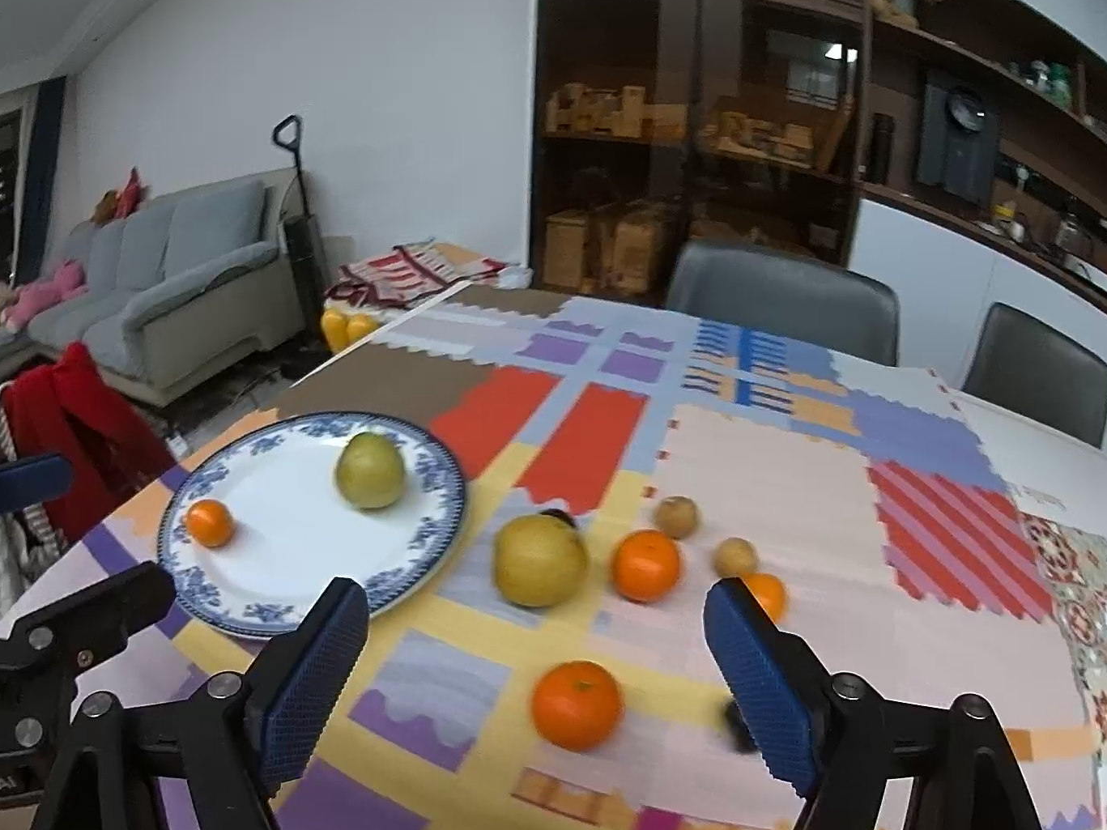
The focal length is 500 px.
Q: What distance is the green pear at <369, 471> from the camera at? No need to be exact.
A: 28 cm.
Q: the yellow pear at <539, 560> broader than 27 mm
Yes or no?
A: Yes.
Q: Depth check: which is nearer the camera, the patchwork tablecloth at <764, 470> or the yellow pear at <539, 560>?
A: The yellow pear.
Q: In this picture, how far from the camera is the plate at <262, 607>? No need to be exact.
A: 23 cm.
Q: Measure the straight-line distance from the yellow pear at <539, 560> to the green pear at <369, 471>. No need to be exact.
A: 12 cm.
